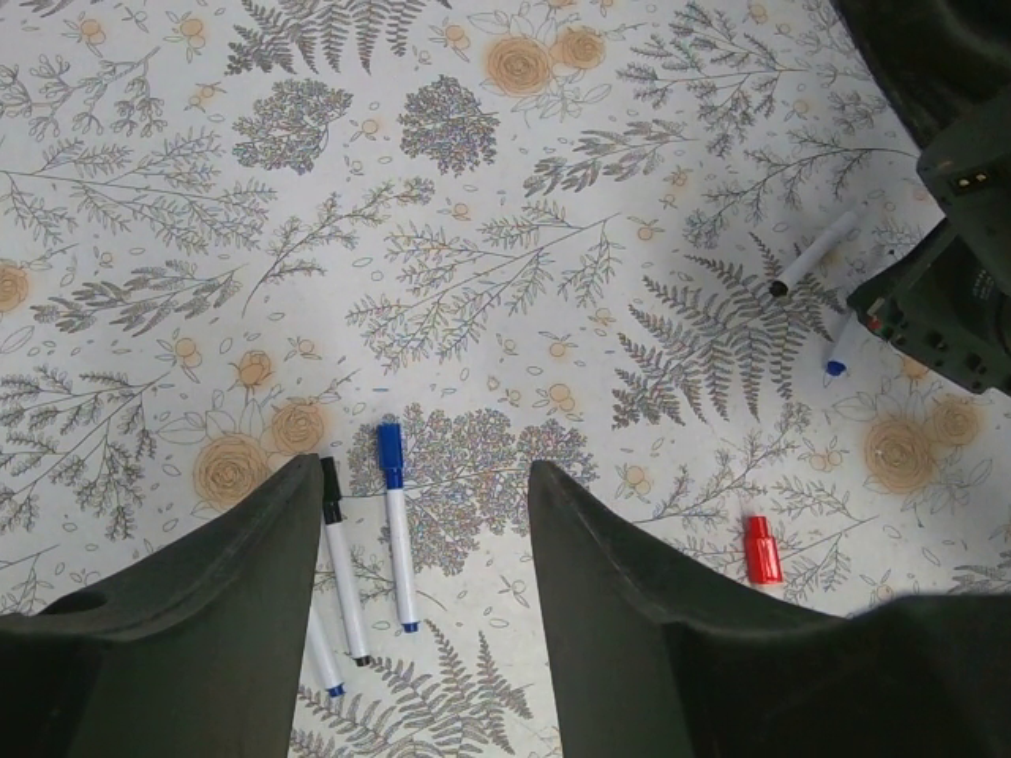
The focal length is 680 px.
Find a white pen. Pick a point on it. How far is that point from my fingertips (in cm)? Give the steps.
Where the fingertips would meet: pixel (429, 472), depth ≈ 14.9 cm
White pen: pixel (387, 433), depth ≈ 34.8 cm
Ahead = object depth - fingertip depth = 34.8 - 14.9 = 19.9 cm
Right of the fingertips ≈ -2.4 cm
Down from the fingertips ≈ 0.5 cm
Total distance = sqrt(ahead^2 + right^2 + down^2) = sqrt(19.9^2 + (-2.4)^2 + 0.5^2) = 20.1 cm
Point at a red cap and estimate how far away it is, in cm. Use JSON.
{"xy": [759, 544], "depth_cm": 35.4}
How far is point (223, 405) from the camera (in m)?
0.357
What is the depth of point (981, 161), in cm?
18.9
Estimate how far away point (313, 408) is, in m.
0.360
